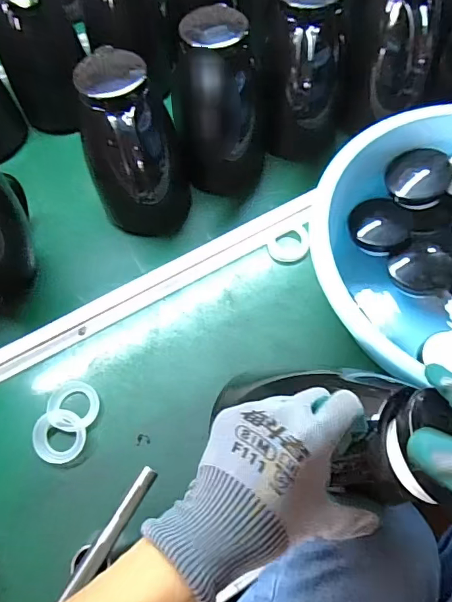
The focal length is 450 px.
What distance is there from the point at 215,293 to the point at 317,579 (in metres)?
0.35

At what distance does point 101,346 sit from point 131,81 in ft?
1.03

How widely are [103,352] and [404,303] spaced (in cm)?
38.1

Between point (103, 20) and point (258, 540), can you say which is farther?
point (103, 20)

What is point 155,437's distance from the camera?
20.47 inches

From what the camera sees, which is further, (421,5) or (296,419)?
(421,5)

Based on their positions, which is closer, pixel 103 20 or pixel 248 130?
pixel 248 130

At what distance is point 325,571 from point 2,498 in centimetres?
35.4

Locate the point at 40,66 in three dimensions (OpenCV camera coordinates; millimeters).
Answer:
(-277, -351, 674)

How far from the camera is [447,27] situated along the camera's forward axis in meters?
0.67

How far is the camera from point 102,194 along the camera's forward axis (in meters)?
0.60

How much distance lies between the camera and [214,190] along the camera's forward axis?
0.68 meters

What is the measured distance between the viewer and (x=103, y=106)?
1.636ft

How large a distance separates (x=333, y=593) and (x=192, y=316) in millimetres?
342

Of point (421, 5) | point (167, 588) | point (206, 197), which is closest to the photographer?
point (167, 588)

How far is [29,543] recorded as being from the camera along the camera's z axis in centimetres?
47.8

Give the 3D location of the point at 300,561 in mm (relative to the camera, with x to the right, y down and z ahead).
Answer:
(62, 217, 375)

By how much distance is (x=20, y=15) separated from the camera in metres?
0.61

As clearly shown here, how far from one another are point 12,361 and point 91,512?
21.5 cm

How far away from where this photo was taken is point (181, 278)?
0.63m

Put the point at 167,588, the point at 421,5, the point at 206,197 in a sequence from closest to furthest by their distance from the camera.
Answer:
1. the point at 167,588
2. the point at 421,5
3. the point at 206,197

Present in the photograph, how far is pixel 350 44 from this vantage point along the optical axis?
28.85 inches

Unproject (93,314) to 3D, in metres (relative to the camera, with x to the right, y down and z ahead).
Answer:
(-0.174, 0.018, 0.595)
